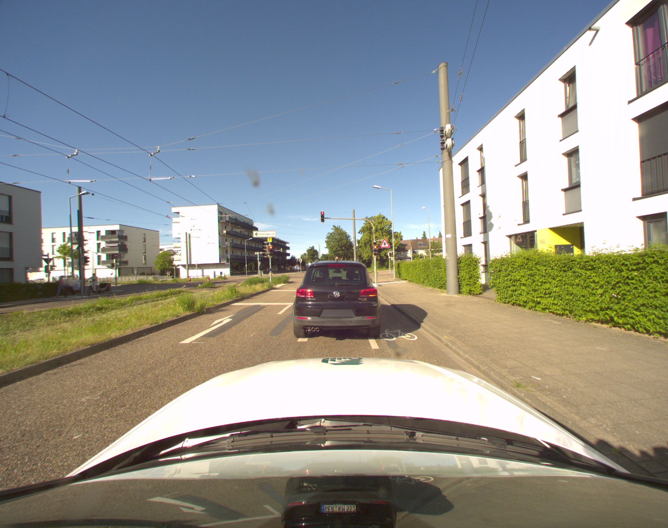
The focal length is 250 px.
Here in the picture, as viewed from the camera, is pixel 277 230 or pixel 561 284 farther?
pixel 277 230

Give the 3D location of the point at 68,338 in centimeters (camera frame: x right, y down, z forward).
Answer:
(-534, 148, 495)

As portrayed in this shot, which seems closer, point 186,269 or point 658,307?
point 658,307

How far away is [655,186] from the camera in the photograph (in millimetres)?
7000

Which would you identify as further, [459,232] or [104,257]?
[104,257]

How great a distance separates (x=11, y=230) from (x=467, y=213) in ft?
115

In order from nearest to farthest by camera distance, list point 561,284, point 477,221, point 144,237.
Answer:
point 561,284, point 477,221, point 144,237

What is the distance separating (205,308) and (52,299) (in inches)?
717

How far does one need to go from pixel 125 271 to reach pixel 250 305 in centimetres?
7037

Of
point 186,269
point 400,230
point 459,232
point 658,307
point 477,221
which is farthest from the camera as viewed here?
point 186,269

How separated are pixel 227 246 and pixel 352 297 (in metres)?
58.9

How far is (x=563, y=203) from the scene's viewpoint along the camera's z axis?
9.65m

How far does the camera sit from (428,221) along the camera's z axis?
31.4 m

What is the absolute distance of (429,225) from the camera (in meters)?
31.3

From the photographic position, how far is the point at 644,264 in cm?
425

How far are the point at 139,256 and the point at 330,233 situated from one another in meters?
49.8

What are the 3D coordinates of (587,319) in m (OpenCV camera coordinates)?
(5.54, 1.25, 5.55)

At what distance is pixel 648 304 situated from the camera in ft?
14.1

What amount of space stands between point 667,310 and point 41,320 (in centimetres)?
1567

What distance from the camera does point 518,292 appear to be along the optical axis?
743cm

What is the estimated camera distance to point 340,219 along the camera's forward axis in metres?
19.8

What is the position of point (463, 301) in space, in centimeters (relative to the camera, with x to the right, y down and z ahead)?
(433, 134, 868)

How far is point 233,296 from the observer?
1132 cm
